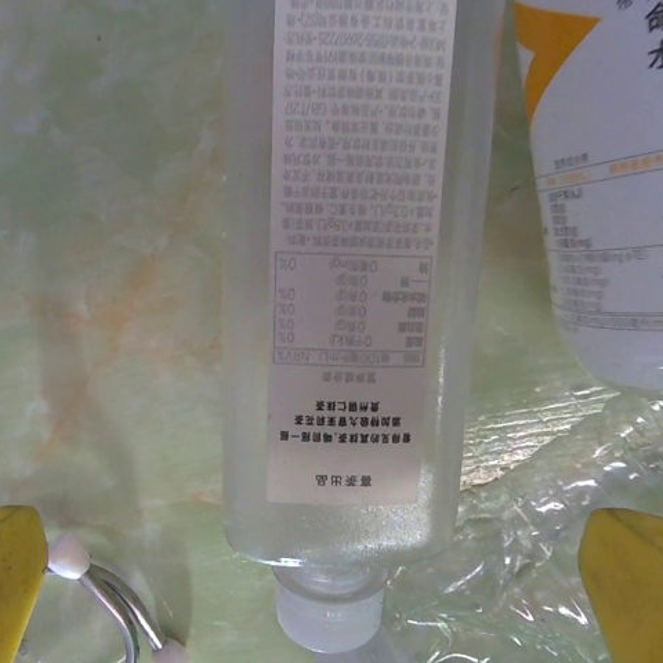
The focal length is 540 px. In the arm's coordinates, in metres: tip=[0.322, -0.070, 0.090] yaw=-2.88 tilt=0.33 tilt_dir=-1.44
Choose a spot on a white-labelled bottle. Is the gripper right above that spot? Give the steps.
White-labelled bottle: at (358, 125)
Spot straight below the gripper: (308, 455)
Offset right in the picture ~ 0.009 m
Offset up in the picture ~ 0.066 m
Picture right, in the arm's axes = (cos(yaw), sin(yaw)) = (cos(-2.88), sin(-2.88)) = (-0.966, -0.259)
Picture up, in the arm's axes = (-sin(yaw), cos(yaw)) = (0.259, -0.966)
Move = offset right * picture right + offset up * picture up = 0.009 * (-0.966, -0.259) + 0.066 * (0.259, -0.966) = (0.008, -0.066) m
Target = tip + move = (0.322, -0.070) + (0.008, -0.066) = (0.330, -0.136) m
Distance to move = sqrt(0.008**2 + (-0.066)**2) = 0.066 m
Lined up (within 0.02 m)? 0.066 >= 0.02, so no
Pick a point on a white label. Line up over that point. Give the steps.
White label: at (362, 65)
Spot straight below the gripper: (308, 455)
Offset right in the picture ~ 0.010 m
Offset up in the picture ~ 0.076 m
Picture right, in the arm's axes = (cos(yaw), sin(yaw)) = (cos(-2.88), sin(-2.88)) = (-0.966, -0.259)
Picture up, in the arm's axes = (-sin(yaw), cos(yaw)) = (0.259, -0.966)
Move = offset right * picture right + offset up * picture up = 0.010 * (-0.966, -0.259) + 0.076 * (0.259, -0.966) = (0.010, -0.076) m
Target = tip + move = (0.322, -0.070) + (0.010, -0.076) = (0.332, -0.146) m
Distance to move = sqrt(0.010**2 + (-0.076)**2) = 0.077 m
Lined up to begin with (within 0.02 m)? 0.077 >= 0.02, so no
